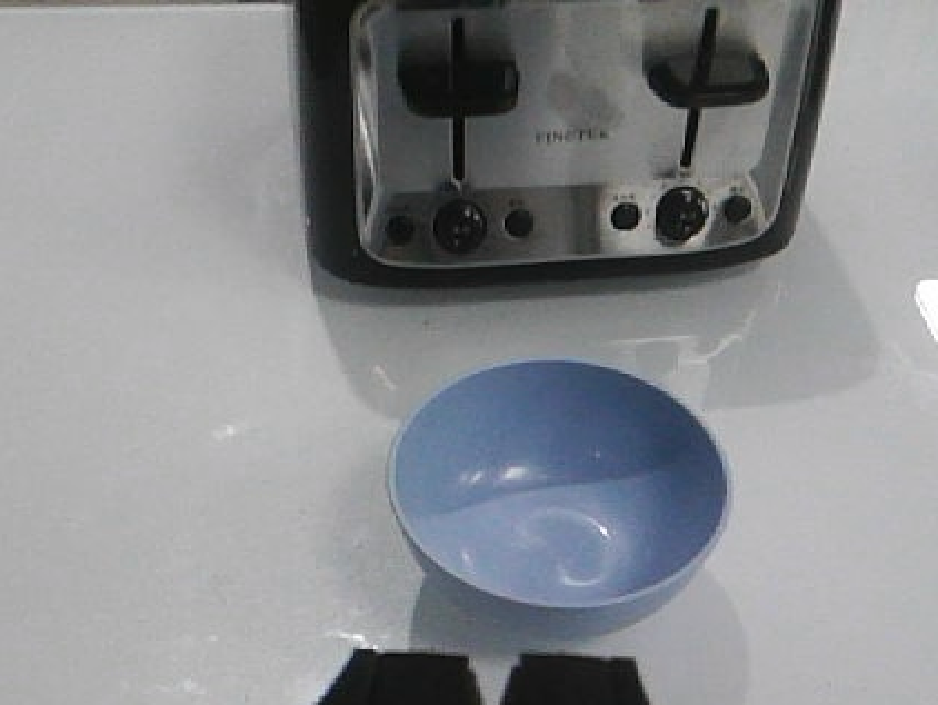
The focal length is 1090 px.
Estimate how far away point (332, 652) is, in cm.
43.6
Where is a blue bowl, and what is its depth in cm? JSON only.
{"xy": [561, 494], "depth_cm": 48.4}
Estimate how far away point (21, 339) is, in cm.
56.2
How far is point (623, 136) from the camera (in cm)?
54.0
